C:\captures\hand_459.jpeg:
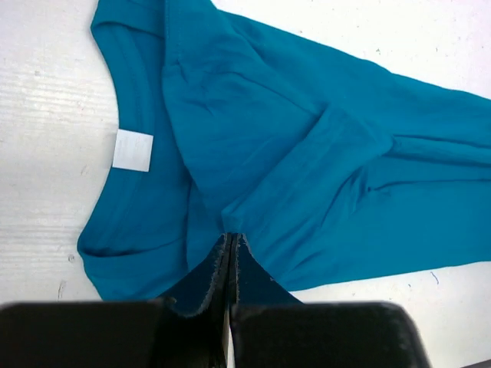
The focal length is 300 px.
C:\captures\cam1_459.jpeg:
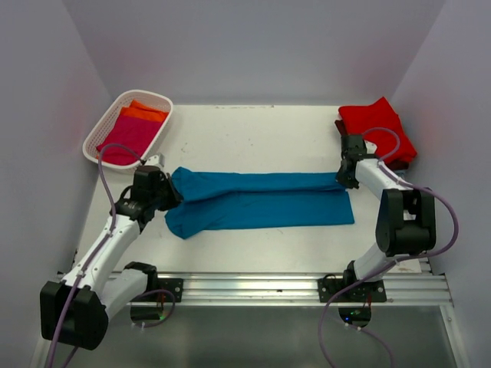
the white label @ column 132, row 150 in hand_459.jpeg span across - 0.9 inches
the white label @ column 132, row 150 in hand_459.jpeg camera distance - 7.9 inches
